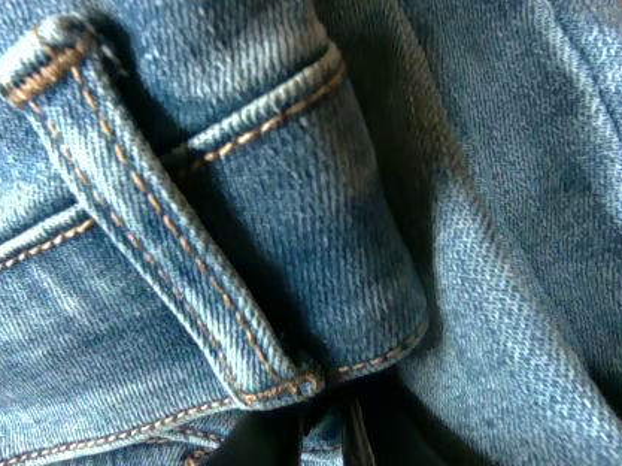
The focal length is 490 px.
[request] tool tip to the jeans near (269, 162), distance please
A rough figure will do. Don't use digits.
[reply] five centimetres
